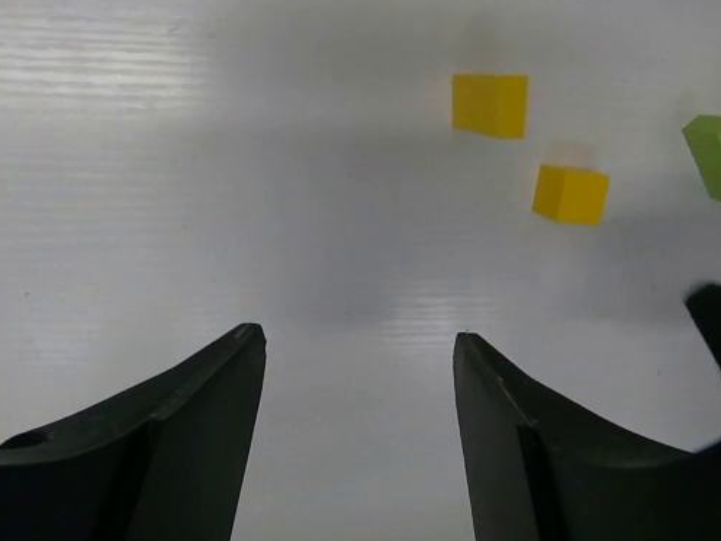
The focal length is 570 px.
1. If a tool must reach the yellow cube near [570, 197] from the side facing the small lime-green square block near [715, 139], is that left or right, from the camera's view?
Right
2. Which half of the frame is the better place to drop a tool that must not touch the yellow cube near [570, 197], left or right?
Left
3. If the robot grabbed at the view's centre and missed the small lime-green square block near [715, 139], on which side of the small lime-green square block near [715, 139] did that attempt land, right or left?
Left
